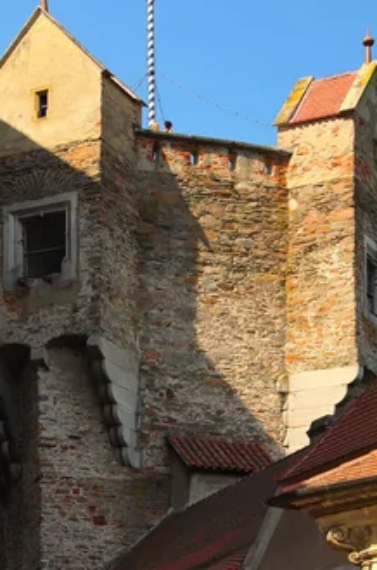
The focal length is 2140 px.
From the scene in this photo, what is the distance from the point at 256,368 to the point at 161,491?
9.47ft

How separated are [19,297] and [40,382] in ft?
5.23

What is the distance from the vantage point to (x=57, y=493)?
34.1 metres

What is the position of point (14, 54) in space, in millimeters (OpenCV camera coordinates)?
(-3032, -4028, 37274)

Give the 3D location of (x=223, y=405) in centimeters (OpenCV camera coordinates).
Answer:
(60, 202, 3603)

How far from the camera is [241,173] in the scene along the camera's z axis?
37362 millimetres

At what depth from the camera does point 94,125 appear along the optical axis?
117 ft

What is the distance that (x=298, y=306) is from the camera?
3670cm

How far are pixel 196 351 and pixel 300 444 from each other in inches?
92.2

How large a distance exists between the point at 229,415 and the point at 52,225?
171 inches

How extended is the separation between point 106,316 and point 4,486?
3.59 meters

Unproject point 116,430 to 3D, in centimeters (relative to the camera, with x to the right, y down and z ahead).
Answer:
(-116, 236, 3452)

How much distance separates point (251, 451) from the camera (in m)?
35.6

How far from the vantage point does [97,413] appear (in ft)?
114

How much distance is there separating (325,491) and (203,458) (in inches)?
656

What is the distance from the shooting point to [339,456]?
21.7 meters

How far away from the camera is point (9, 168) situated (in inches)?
1427

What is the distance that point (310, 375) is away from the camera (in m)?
36.0
